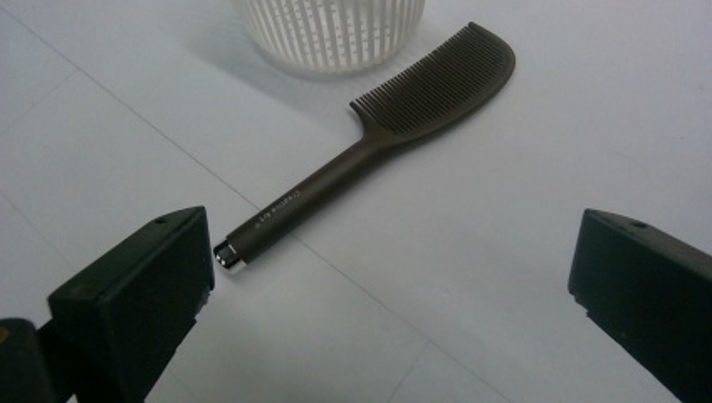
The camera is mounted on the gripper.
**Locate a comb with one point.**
<378, 133>

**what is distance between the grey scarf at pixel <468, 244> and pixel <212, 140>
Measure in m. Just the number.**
Not in frame.

